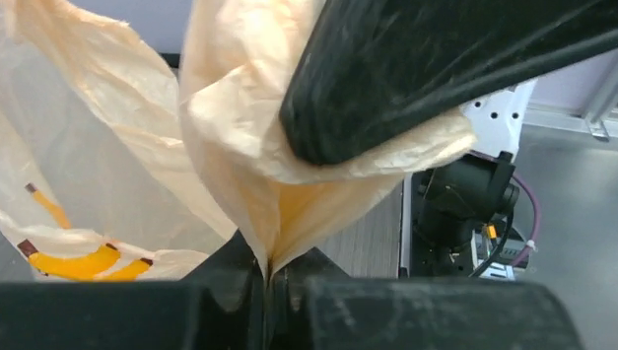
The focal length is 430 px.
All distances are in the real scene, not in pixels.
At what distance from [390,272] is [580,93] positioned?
46.7 centimetres

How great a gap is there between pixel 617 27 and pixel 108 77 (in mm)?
193

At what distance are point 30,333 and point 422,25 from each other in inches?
2.30

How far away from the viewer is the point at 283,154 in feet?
0.227

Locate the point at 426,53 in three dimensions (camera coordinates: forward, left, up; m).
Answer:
(0.063, -0.017, 0.018)

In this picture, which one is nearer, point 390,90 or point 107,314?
point 107,314

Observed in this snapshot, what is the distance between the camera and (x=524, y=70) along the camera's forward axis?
0.071 m

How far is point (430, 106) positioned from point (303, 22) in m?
0.025

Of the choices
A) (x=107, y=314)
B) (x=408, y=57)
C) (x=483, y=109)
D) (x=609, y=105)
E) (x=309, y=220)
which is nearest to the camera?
(x=107, y=314)

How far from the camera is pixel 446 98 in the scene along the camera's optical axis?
0.223ft

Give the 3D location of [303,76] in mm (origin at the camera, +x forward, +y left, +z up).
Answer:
(65, 1, 15)

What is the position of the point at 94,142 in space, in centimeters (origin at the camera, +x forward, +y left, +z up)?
(19.5, 10.2, 1.5)

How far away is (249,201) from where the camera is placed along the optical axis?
80 millimetres

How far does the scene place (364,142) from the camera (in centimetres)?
6.6

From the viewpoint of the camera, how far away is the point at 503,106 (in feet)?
1.327

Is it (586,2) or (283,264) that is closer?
(586,2)

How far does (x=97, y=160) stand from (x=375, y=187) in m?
0.160

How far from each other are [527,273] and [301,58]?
0.527 m

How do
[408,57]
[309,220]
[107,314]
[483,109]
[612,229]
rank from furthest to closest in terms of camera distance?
[612,229] → [483,109] → [309,220] → [408,57] → [107,314]

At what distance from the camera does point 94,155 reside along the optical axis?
196mm

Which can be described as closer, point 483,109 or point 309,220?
point 309,220

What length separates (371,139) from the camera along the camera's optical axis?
0.218ft

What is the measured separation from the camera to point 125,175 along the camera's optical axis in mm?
200
